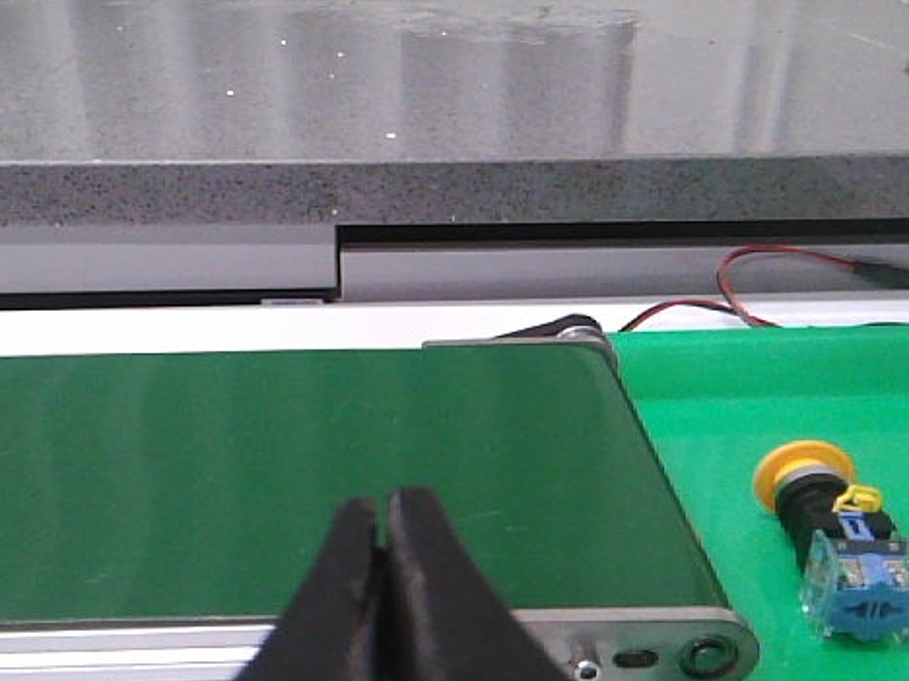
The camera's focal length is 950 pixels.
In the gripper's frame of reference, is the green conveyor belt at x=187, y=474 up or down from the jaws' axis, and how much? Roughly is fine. 4 in down.
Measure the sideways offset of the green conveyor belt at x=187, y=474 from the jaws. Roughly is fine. 3 in left.
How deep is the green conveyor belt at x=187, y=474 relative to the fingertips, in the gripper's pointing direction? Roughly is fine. 7 in.
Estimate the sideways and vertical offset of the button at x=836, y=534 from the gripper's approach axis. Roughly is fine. 6 in right, then 5 in down.
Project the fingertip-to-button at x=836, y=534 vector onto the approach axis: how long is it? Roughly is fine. 8 in.
